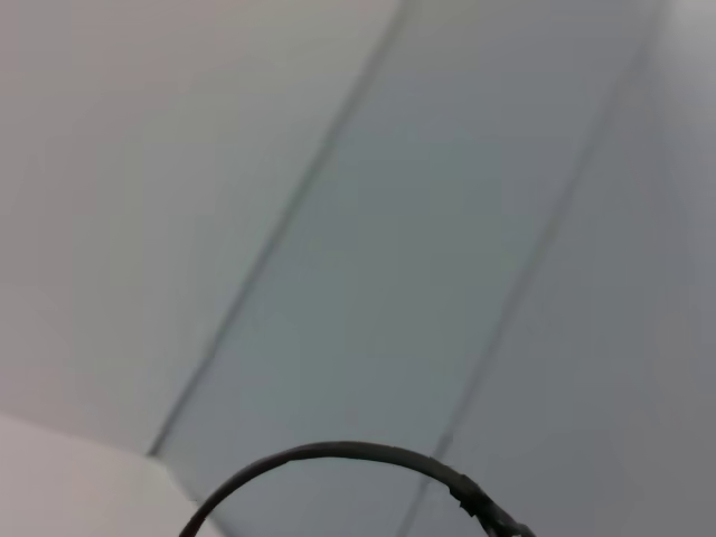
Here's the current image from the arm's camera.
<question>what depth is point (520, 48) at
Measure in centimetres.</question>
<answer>71.8</answer>
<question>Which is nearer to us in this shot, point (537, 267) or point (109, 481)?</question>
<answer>point (537, 267)</answer>
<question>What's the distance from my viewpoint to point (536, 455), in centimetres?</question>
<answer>52.8</answer>
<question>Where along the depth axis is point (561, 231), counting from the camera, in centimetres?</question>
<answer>60.0</answer>
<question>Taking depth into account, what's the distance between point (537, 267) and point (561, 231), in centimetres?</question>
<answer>3.8</answer>
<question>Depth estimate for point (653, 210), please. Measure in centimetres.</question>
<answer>54.4</answer>
